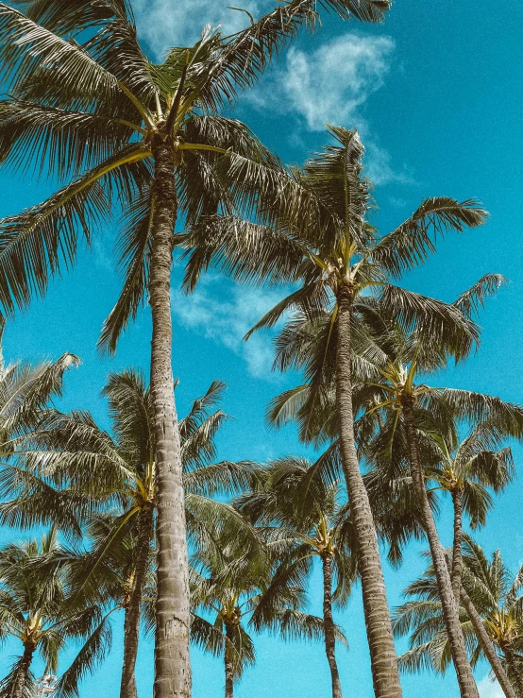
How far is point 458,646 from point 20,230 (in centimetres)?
1072

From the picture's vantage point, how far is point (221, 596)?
813 inches

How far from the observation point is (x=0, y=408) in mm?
13648

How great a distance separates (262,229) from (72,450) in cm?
611

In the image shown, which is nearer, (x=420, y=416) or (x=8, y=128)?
(x=8, y=128)

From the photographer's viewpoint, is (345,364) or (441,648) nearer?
(345,364)

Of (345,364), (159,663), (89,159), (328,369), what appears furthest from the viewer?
(328,369)

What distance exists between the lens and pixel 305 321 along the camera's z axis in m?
15.0

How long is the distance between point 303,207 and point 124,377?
7086 millimetres

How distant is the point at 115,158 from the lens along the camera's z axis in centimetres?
958

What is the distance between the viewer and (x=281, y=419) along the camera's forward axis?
16750 mm

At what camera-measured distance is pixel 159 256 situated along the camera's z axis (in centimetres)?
859

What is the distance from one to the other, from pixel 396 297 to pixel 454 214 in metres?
1.95

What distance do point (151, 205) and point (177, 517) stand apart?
19.4ft

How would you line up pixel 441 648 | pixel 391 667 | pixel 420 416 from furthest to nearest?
pixel 441 648
pixel 420 416
pixel 391 667

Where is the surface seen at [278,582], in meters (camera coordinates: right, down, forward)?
(0.47, 6.61, 18.73)

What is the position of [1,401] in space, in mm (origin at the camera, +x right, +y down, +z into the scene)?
(-5408, 1099, 13742)

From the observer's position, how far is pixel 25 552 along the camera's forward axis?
21.4 m

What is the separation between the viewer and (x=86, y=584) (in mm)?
13852

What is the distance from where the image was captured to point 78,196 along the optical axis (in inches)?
381

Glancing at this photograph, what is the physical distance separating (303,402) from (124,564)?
5.85 m

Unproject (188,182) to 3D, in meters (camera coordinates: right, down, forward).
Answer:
(-1.19, -2.70, 10.75)
